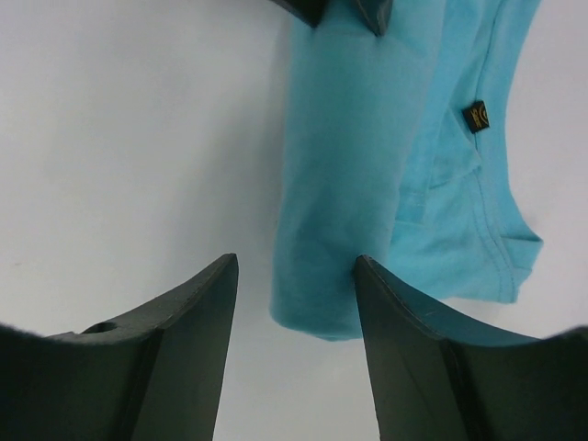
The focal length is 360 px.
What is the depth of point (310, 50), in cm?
15.5
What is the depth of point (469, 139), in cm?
21.9
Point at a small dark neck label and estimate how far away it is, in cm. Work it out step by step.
Location: (476, 115)
Edges: (472, 105), (482, 129)
Size in the image = sqrt((482 - 472)^2 + (129 - 105)^2) = 26 px
True size ≈ 1.6 cm
Distance = focal length * true size / size in the image = 360 * 1.6 / 26 = 22.2 cm
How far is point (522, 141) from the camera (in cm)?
23.2
